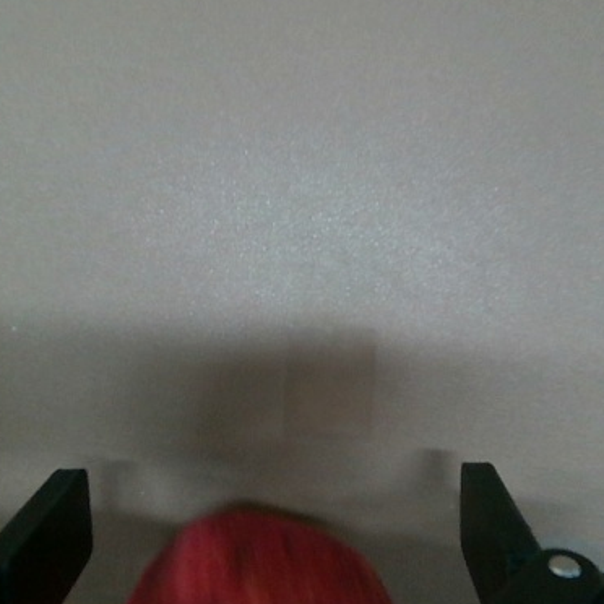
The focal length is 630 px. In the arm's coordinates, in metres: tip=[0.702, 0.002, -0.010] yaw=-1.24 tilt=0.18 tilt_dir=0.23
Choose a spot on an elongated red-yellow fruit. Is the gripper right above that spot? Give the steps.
Elongated red-yellow fruit: at (242, 567)
Where the gripper would land: (278, 480)
Offset right in the picture ≈ -0.006 m
Offset up in the picture ≈ -0.008 m
Picture right, in the arm's axes = (cos(yaw), sin(yaw)) = (cos(-1.24), sin(-1.24)) = (0.325, -0.946)
Picture up, in the arm's axes = (-sin(yaw), cos(yaw)) = (0.946, 0.325)
Move = offset right × picture right + offset up × picture up = -0.006 × (0.325, -0.946) + (-0.008) × (0.946, 0.325) = (-0.010, 0.003) m
New position = tip + move = (0.702, 0.002) + (-0.010, 0.003) = (0.692, 0.005) m
Distance to move = √((-0.010)² + 0.003²) = 0.010 m
Lined up (within 0.02 m)? 0.010 < 0.02, so yes
